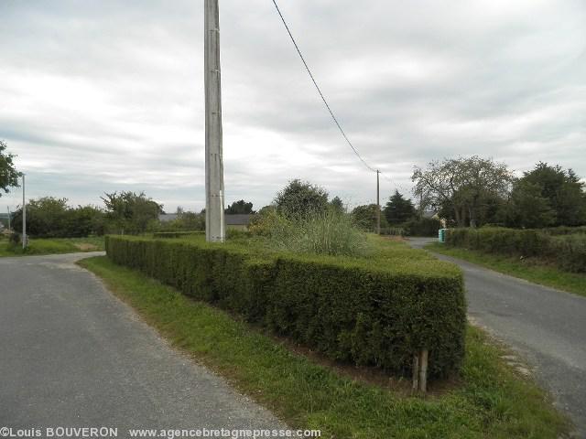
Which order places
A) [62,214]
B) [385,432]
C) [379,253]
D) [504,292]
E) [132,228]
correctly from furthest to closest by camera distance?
[62,214], [132,228], [504,292], [379,253], [385,432]

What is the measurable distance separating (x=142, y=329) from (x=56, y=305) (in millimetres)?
3277

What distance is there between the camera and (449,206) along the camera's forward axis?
47531 mm

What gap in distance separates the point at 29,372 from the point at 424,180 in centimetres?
4574

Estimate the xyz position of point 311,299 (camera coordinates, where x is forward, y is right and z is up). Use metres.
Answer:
(4.96, 0.21, -0.90)

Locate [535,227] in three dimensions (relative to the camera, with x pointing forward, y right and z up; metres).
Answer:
(40.50, 22.13, -0.71)

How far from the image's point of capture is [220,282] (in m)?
7.47

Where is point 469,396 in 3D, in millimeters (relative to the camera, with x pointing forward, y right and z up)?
(4078, 1622, -1631)

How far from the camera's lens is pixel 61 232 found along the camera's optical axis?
4747 cm

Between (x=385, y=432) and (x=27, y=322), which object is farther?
(x=27, y=322)

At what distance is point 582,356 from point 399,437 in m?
3.80

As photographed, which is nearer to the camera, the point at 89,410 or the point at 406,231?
the point at 89,410

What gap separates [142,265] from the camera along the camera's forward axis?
13.7 meters

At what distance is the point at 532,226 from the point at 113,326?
42.2 m

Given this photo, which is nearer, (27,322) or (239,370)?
(239,370)

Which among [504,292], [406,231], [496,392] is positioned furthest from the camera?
[406,231]

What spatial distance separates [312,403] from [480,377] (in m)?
1.91

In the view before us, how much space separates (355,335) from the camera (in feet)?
14.4

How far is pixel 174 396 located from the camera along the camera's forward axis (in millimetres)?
4094

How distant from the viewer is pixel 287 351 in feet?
16.9

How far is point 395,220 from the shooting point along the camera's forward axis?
65.0 meters

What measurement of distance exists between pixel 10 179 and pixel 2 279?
30898 millimetres

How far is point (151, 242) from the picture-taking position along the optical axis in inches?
489
